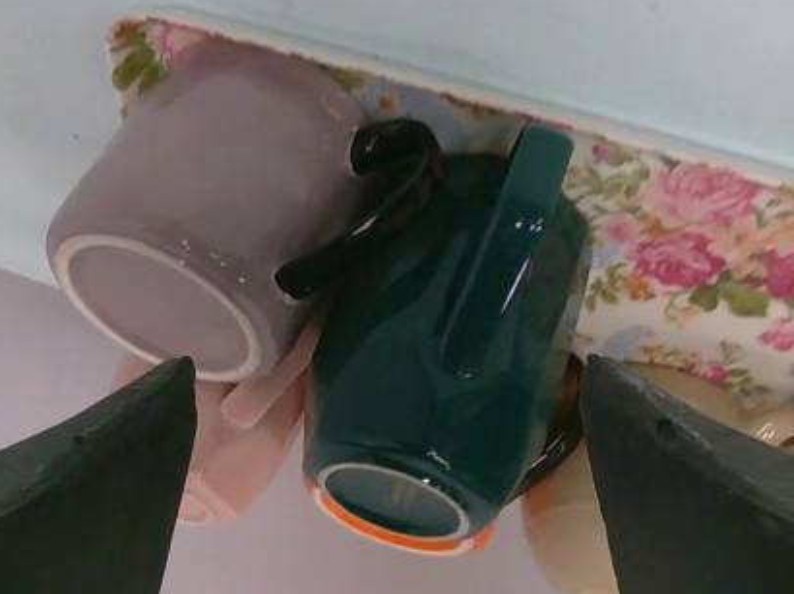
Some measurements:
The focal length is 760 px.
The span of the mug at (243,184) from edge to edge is 11.4cm.
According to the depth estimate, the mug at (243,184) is 22.3cm from the camera.
